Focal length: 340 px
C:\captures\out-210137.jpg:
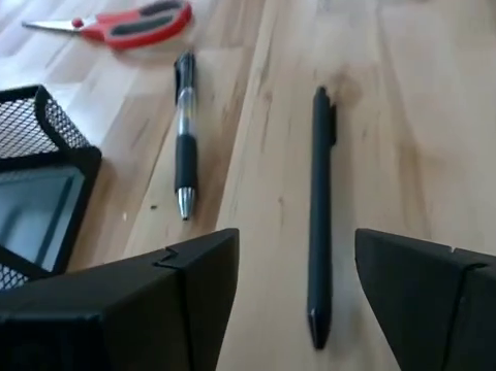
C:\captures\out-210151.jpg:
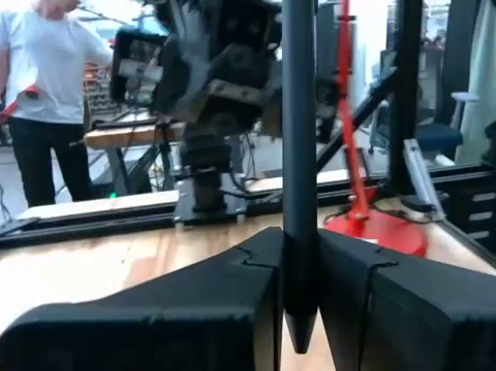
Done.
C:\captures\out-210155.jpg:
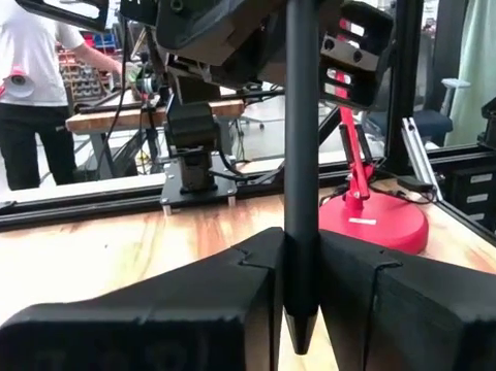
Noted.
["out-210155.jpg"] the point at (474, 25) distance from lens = 2.363 m
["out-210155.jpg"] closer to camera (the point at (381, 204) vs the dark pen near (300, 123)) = the dark pen near (300, 123)
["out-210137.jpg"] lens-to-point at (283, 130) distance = 0.203 m
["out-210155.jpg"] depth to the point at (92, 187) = 0.698 m
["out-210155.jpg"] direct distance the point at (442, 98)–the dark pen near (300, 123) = 3.268 m
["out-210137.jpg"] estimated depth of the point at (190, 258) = 0.072 m
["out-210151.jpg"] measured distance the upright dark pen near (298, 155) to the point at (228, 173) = 0.527 m
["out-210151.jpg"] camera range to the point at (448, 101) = 2.779 m
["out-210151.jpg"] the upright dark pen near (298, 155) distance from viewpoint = 0.091 m
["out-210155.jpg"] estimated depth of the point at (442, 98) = 2.792 m
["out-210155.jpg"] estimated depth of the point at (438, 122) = 2.317 m
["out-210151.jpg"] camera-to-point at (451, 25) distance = 2.701 m
